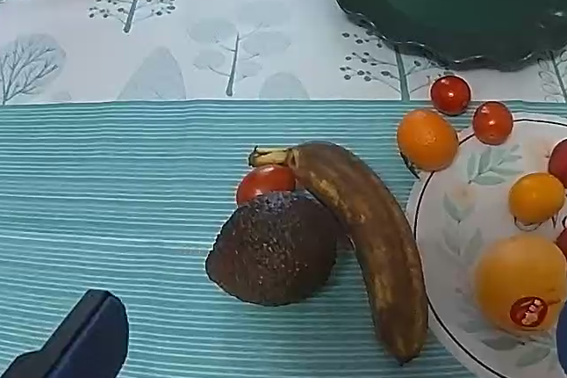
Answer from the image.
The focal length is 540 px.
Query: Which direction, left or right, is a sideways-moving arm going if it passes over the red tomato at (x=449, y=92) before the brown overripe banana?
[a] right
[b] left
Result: [b]
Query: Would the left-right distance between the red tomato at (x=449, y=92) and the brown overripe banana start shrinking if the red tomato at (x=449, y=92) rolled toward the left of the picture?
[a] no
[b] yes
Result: [b]
